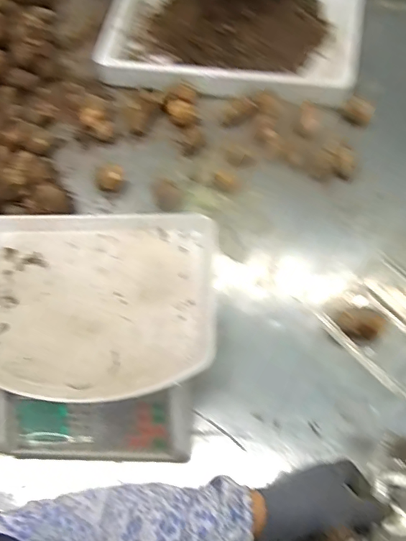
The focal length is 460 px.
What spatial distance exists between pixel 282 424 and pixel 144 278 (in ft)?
0.848

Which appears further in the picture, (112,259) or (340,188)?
(340,188)

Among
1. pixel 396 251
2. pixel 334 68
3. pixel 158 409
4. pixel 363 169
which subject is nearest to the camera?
pixel 158 409

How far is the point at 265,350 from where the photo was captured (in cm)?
64.5

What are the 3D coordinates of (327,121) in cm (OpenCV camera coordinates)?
(20.8, -24.9, 81.1)

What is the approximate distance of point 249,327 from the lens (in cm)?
65.9

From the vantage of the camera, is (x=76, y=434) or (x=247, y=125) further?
(x=247, y=125)

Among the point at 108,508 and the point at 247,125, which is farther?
the point at 247,125

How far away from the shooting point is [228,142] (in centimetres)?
79.9

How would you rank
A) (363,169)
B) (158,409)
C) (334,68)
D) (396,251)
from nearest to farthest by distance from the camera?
1. (158,409)
2. (396,251)
3. (363,169)
4. (334,68)

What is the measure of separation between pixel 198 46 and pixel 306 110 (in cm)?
23.4

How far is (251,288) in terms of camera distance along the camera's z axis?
0.684m

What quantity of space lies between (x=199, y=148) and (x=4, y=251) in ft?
1.241

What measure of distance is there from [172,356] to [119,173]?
14.40 inches

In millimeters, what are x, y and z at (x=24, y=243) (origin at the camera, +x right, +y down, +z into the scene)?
(-230, -35, 596)

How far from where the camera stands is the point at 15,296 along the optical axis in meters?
0.559

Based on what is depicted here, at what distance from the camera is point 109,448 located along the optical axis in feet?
1.843

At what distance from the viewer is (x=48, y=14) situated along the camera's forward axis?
1012 millimetres

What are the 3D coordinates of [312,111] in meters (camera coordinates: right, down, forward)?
(0.184, -0.265, 0.814)

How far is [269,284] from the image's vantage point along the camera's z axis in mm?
690

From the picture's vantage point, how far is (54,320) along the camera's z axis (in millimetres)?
537

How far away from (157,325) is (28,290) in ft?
0.547

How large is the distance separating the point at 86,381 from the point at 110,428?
8.8cm
